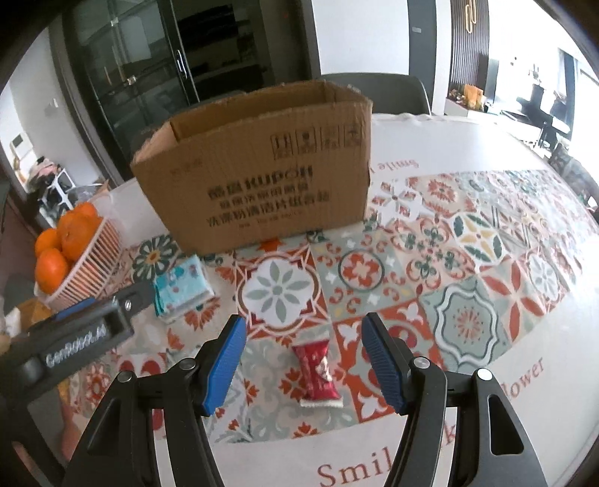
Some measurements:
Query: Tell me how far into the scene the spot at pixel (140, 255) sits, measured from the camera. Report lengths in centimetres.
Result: I'd say 30.7 centimetres.
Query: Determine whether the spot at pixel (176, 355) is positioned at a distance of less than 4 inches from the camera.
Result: No.
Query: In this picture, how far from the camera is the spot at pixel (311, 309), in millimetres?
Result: Roughly 226 millimetres from the viewpoint.
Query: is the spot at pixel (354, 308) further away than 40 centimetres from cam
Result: No.
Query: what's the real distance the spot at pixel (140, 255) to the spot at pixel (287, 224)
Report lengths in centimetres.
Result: Close to 25.1 centimetres.
